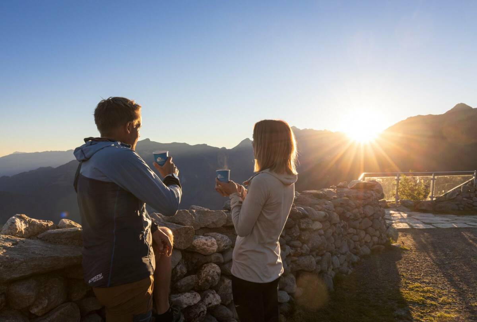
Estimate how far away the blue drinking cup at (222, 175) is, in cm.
207.6
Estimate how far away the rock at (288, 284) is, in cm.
378.1
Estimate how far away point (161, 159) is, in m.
1.885
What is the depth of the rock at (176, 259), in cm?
265.0
